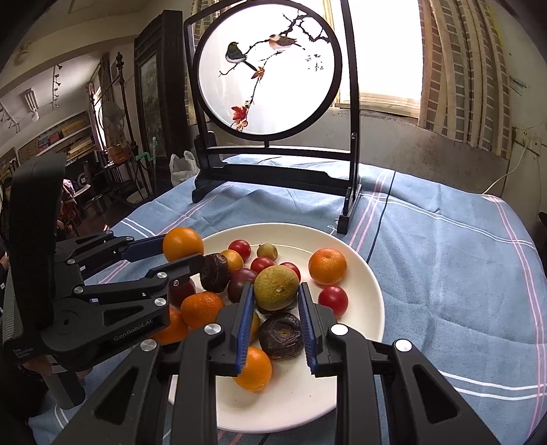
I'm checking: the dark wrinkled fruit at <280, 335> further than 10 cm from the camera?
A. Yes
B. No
A.

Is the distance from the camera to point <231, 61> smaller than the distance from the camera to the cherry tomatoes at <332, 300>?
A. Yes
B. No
B.

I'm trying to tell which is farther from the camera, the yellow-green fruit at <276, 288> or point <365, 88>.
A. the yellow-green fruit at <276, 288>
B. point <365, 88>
B.

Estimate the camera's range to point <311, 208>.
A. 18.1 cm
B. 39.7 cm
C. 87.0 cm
B.

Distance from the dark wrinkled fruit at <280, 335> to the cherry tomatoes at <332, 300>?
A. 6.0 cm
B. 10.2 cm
A.

